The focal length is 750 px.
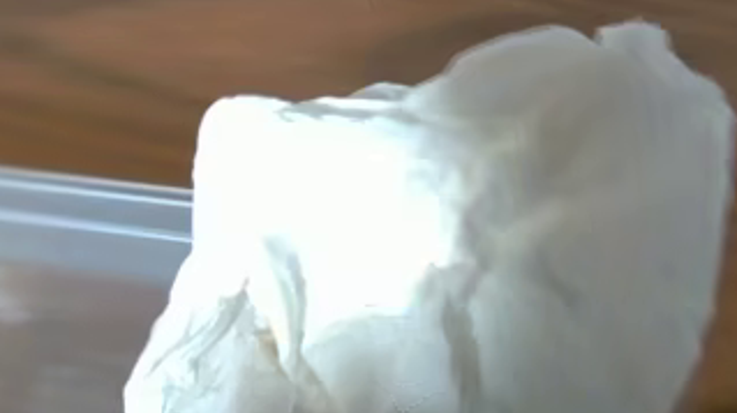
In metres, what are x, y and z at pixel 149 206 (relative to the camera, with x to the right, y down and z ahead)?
(-0.096, 0.000, 0.328)

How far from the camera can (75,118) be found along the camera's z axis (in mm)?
351

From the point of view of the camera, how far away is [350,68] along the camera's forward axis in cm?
34.0

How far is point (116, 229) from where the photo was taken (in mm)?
324

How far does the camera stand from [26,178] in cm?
34.2

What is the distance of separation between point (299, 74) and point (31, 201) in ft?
0.437

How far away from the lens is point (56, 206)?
334 mm

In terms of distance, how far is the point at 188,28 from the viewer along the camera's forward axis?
1.182ft

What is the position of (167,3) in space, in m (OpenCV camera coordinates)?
(-0.098, -0.100, 0.368)

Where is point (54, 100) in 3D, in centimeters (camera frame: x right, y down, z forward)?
(-15.0, -5.1, 35.7)

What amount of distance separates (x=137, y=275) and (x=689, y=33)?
25.6 centimetres

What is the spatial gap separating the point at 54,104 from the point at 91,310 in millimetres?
106

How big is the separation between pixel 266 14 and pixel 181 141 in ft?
0.243

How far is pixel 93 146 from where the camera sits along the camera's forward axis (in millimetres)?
344

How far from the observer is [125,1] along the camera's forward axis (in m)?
0.372

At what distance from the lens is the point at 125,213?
32.7cm
